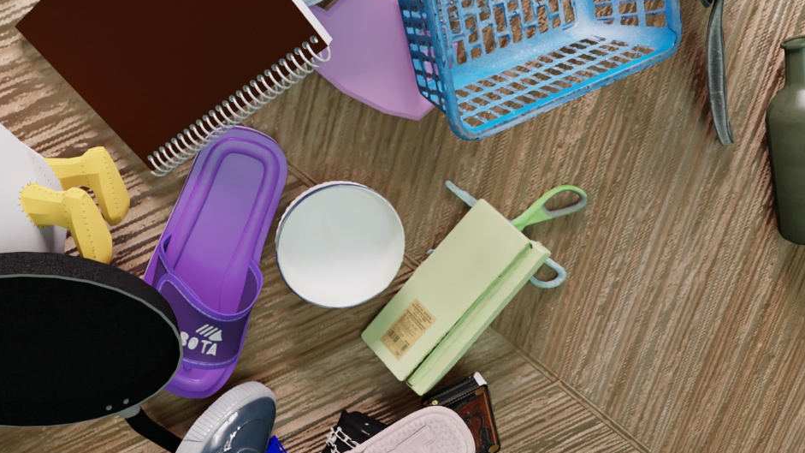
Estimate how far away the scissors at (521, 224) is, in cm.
78.5
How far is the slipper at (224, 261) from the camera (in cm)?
70.3
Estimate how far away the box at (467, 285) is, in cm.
77.9
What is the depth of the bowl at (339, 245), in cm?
72.6
